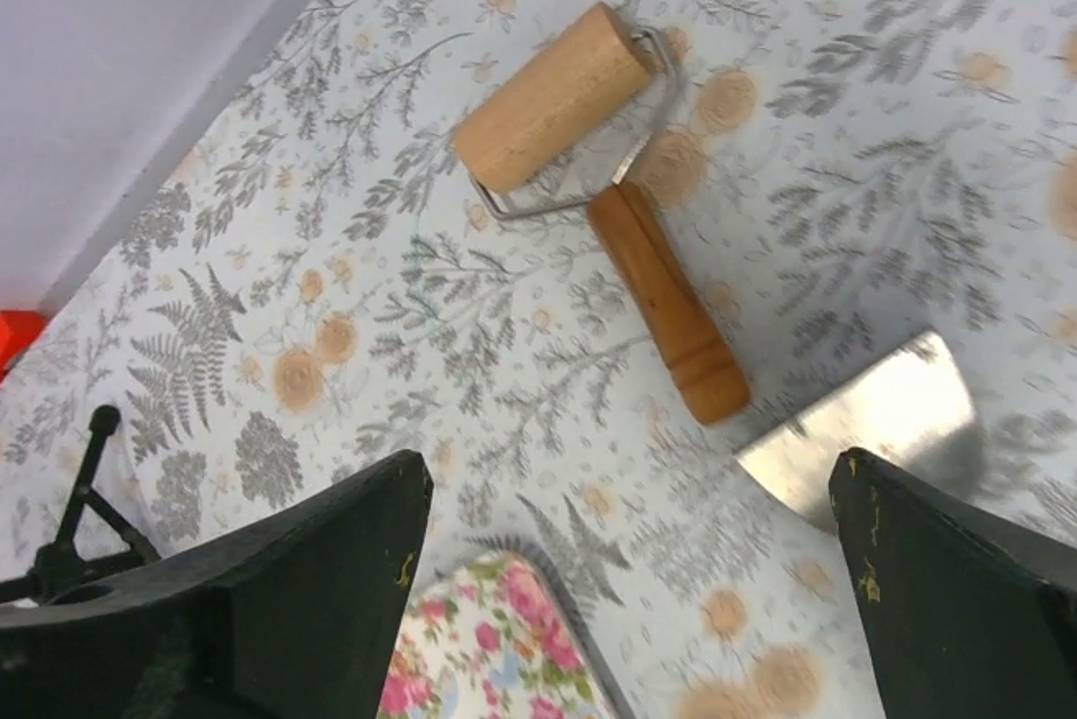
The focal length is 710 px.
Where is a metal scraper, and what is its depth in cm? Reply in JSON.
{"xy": [900, 412], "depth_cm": 27.2}
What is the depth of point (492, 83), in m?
0.372
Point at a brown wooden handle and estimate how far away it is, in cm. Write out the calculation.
Position in the image: (696, 354)
Edges: (608, 188), (728, 415)
Size in pixels = √((728 - 608)² + (415 - 188)²) = 257 px
Real size ≈ 11.5 cm
Depth = focal length · real size / size in pixels = 710 · 11.5 / 257 = 31.8 cm
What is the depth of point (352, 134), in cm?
41.1
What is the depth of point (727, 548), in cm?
32.8
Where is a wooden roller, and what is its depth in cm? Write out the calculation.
Position in the image: (576, 83)
Edges: (473, 173), (628, 38)
Size in pixels = √((628 - 473)² + (173 - 38)²) = 206 px
Real size ≈ 9.3 cm
Depth = focal length · real size / size in pixels = 710 · 9.3 / 206 = 32.1 cm
